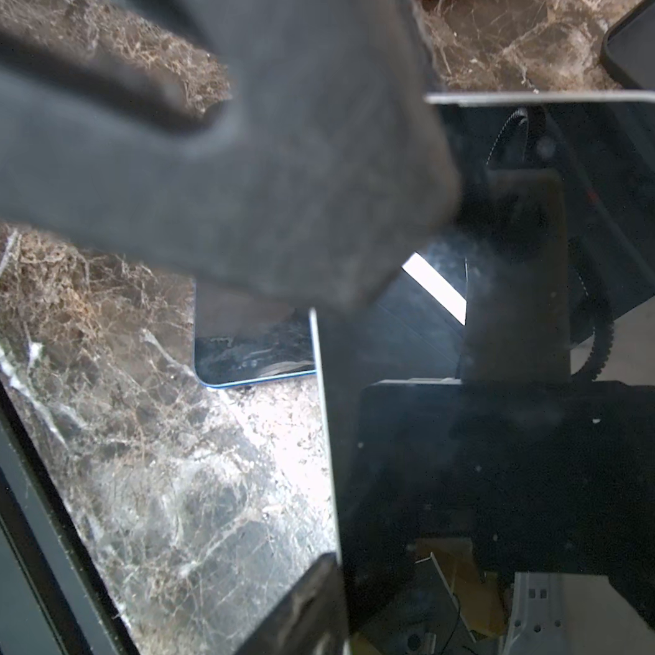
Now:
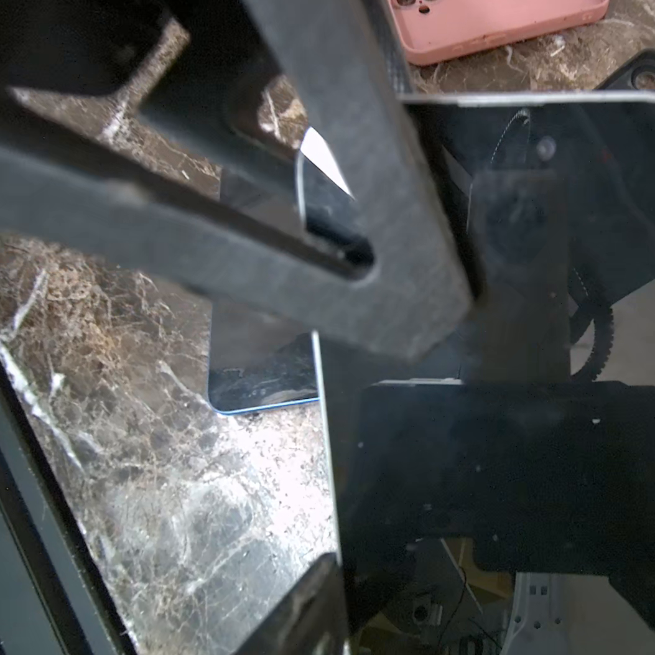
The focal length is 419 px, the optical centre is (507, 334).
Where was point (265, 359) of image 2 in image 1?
[255, 328]
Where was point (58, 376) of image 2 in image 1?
[36, 345]
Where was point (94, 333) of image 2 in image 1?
[72, 299]
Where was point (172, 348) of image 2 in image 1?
[156, 315]
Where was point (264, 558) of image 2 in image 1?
[261, 541]
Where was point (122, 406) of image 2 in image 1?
[105, 378]
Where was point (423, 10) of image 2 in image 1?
out of view
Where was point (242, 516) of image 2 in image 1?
[237, 496]
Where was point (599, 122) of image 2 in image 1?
moved
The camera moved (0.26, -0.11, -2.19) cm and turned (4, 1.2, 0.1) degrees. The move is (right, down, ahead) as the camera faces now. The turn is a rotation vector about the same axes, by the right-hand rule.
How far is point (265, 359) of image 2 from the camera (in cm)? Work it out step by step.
In image 1: (255, 328)
Lens distortion: small
With the camera's turn undone = (255, 328) rotated by (-4, -1.2, -0.1) degrees = (243, 358)
Parallax in x = 243 - 265 = -22 px
Pixels from centre = 243 - 507 = -264 px
Depth = (focal length * move right - pixels from centre * move ahead) / parallax = (419 * 0.26 - (-264) * (-2.19)) / (-22) = (108.94 - 578.16) / (-22) = -469.22 / (-22) = 21.3 cm
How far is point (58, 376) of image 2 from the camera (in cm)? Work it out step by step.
In image 1: (36, 345)
Lens distortion: small
With the camera's turn undone = (36, 345) rotated by (-4, -1.2, -0.1) degrees = (14, 376)
Parallax in x = 14 - 58 = -44 px
Pixels from centre = 14 - 507 = -493 px
Depth = (focal length * move right - pixels from centre * move ahead) / parallax = (419 * 0.26 - (-493) * (-2.19)) / (-44) = (108.94 - 1079.67) / (-44) = -970.73 / (-44) = 22.1 cm
